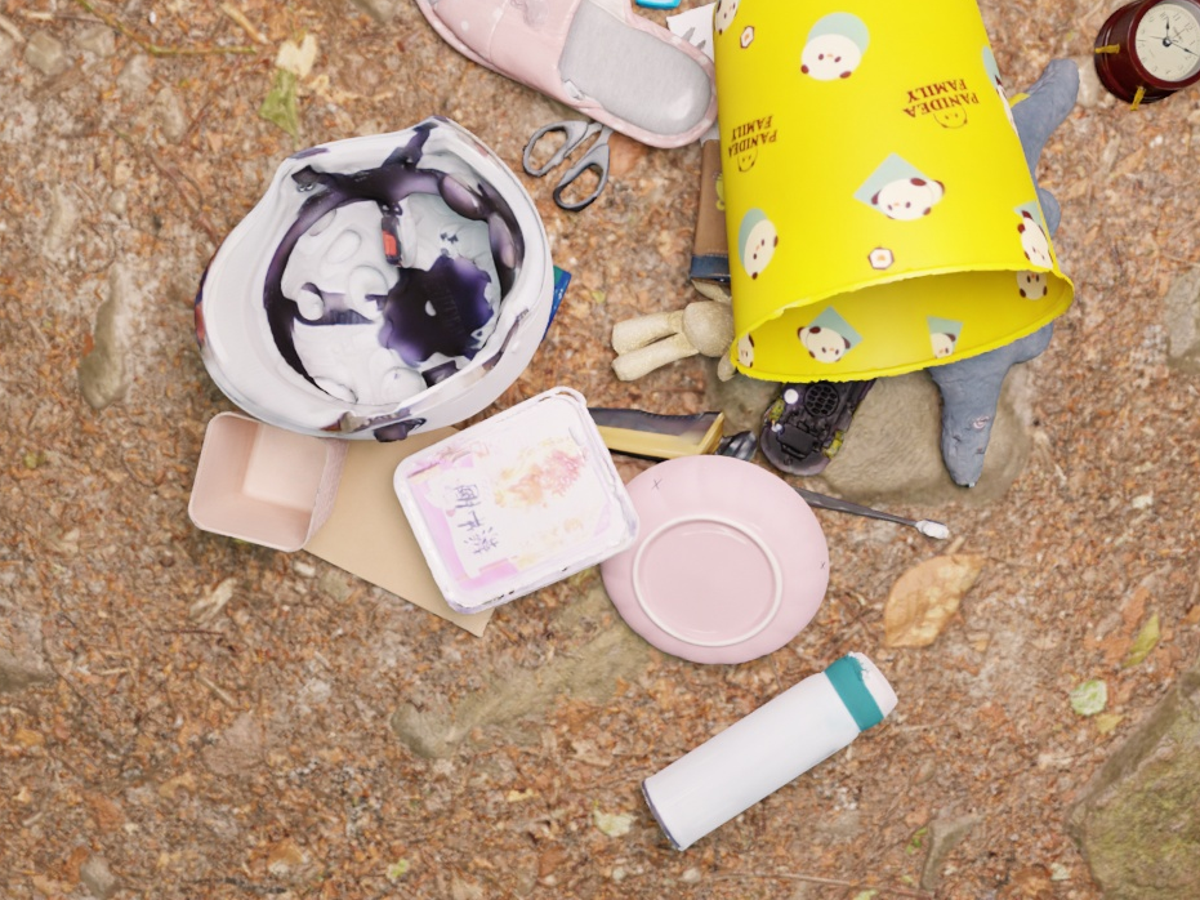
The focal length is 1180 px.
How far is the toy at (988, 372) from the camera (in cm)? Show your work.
Opposite edges: (1077, 67), (950, 473)
True size ≈ 34.2 cm
Size in the image = √((1077 - 950)² + (473 - 67)²) = 425 px
Depth = focal length × true size / size in the image = 1180 × 34.2 / 425 = 95.0 cm
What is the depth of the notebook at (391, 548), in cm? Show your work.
Opposite edges: (455, 429), (455, 624)
True size ≈ 16.3 cm
Size in the image = 624 - 429 = 195 px
Depth = focal length × true size / size in the image = 1180 × 16.3 / 195 = 98.6 cm
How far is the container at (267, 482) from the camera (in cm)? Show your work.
Opposite edges: (197, 465), (333, 502)
True size ≈ 10.9 cm
Size in the image = √((333 - 197)² + (502 - 465)²) = 141 px
Depth = focal length × true size / size in the image = 1180 × 10.9 / 141 = 91.2 cm
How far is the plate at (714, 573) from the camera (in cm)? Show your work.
Opposite edges: (600, 564), (829, 564)
True size ≈ 18.7 cm
Size in the image = 829 - 600 = 229 px
Depth = focal length × true size / size in the image = 1180 × 18.7 / 229 = 96.4 cm
